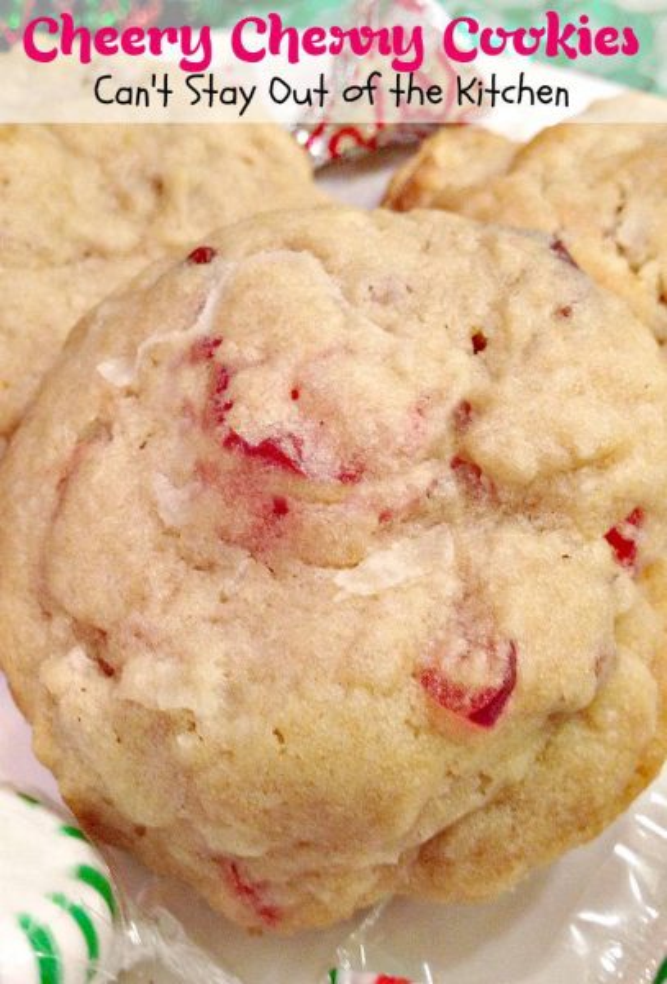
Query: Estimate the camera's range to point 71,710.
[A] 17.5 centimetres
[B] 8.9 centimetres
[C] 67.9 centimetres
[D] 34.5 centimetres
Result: [A]
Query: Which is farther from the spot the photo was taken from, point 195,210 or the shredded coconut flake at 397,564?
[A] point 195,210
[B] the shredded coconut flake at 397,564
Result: [A]
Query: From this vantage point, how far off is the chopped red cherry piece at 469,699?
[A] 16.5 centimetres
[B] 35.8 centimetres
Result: [A]
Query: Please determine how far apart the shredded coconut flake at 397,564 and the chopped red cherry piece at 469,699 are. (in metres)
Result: 0.017 metres
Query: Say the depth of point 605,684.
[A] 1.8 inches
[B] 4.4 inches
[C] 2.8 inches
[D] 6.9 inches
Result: [D]
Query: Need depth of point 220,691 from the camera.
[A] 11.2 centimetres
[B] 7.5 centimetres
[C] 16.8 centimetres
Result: [C]
